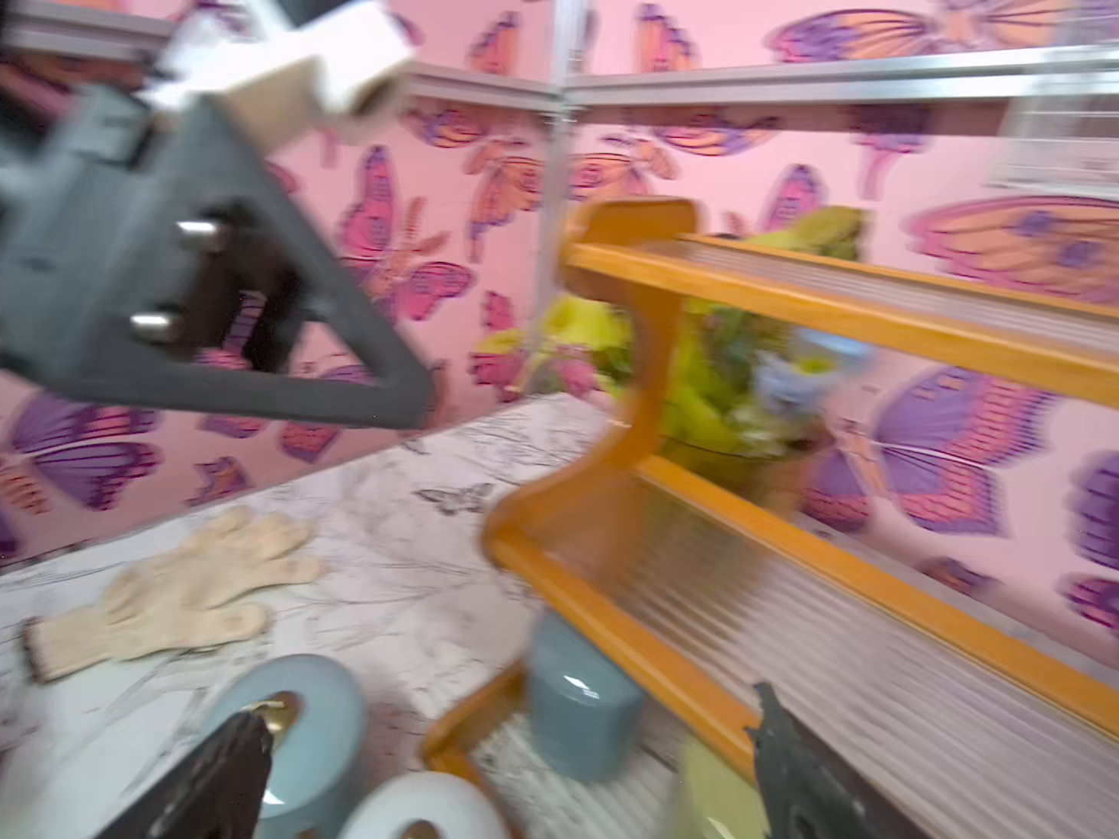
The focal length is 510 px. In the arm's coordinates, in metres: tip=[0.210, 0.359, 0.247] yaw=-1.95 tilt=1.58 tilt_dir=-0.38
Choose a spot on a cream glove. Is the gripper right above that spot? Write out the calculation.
Cream glove: pixel (177, 590)
Going straight down, the gripper lands: below the image
Gap right in the image ≈ -0.271 m
Gap up in the image ≈ 0.271 m
Image right, in the arm's axes = (cos(yaw), sin(yaw)) = (cos(-1.95), sin(-1.95)) = (-0.370, -0.929)
Image up, in the arm's axes = (-sin(yaw), cos(yaw)) = (0.929, -0.370)
Move = gap right × image right + gap up × image up = -0.271 × (-0.370, -0.929) + 0.271 × (0.929, -0.370) = (0.352, 0.151) m
Goal = tip + move = (0.210, 0.359) + (0.352, 0.151) = (0.562, 0.510) m
Length of the move = √(0.352² + 0.151²) = 0.383 m
Lined up (within 0.02 m)? 0.383 ≥ 0.02, so no
